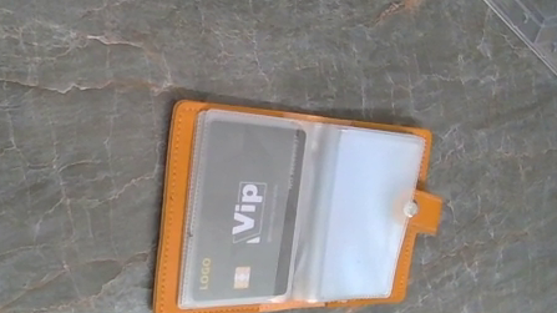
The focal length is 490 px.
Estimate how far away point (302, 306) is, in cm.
26.4
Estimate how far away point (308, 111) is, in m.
0.26
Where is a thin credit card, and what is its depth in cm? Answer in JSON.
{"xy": [247, 165], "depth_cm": 23.5}
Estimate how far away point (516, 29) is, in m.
0.31
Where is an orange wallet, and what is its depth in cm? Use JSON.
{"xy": [289, 216], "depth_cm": 24.8}
